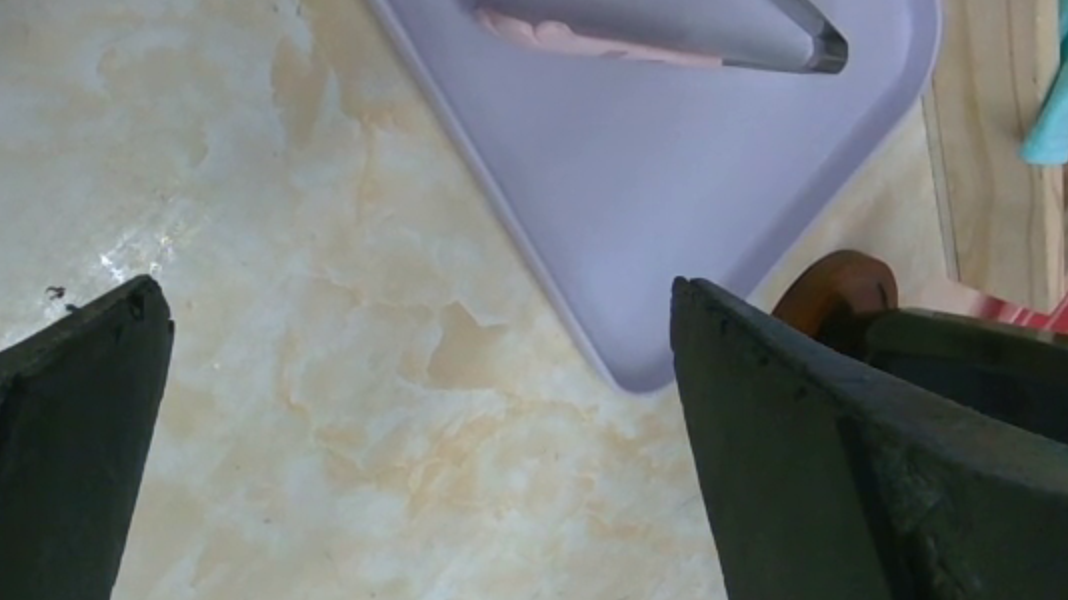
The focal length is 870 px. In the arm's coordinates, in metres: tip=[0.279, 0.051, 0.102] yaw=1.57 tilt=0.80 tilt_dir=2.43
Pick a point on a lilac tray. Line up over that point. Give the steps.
Lilac tray: at (661, 169)
Where the gripper would land: (222, 176)
Offset right in the picture ≈ 0.166 m
Offset up in the picture ≈ -0.023 m
Picture right, in the arm's axes = (cos(yaw), sin(yaw)) = (cos(1.57), sin(1.57)) = (0.001, 1.000)
Picture up, in the arm's axes = (-sin(yaw), cos(yaw)) = (-1.000, 0.001)
Move = offset right × picture right + offset up × picture up = 0.166 × (0.001, 1.000) + (-0.023) × (-1.000, 0.001) = (0.023, 0.166) m
Goal = tip + move = (0.279, 0.051) + (0.023, 0.166) = (0.302, 0.217) m
Length of the move = √(0.023² + 0.166²) = 0.168 m
Lined up before the move (within 0.02 m)? 0.168 ≥ 0.02, so no
